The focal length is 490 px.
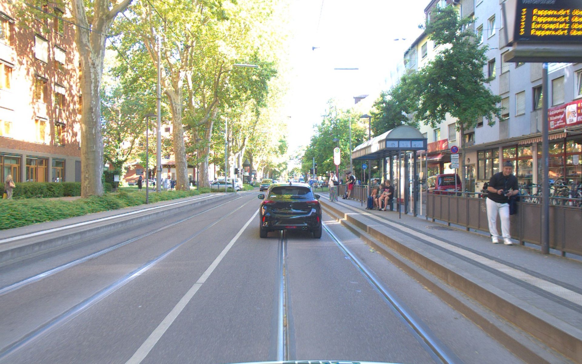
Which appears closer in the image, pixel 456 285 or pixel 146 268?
pixel 456 285

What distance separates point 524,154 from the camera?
2856 centimetres

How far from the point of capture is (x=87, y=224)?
44.7ft

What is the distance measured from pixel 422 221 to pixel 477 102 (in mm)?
12798

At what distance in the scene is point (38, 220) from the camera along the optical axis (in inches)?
558

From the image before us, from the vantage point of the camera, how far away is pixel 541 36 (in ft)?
20.1

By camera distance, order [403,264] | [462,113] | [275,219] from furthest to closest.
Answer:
[462,113], [275,219], [403,264]

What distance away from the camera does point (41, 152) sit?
38.5 meters

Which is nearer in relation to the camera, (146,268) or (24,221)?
(146,268)

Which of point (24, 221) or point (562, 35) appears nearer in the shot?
point (562, 35)

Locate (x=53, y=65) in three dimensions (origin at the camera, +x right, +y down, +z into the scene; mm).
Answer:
(-20149, -8980, 40699)

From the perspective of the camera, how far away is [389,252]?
9.81 meters

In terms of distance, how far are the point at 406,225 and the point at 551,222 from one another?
191 inches

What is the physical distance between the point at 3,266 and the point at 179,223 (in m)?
9.75

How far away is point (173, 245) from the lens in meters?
11.8

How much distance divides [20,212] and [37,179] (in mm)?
27761

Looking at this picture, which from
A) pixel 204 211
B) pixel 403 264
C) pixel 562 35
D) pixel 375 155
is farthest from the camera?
pixel 204 211

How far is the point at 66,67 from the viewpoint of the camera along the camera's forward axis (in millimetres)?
42950

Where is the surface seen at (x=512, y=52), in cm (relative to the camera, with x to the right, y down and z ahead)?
(275, -153, 622)

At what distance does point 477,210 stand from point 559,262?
4.84 m

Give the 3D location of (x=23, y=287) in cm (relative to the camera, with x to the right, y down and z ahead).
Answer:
(-406, 154, 730)

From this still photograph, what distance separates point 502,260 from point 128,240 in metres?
9.22

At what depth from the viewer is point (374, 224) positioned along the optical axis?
43.3 feet
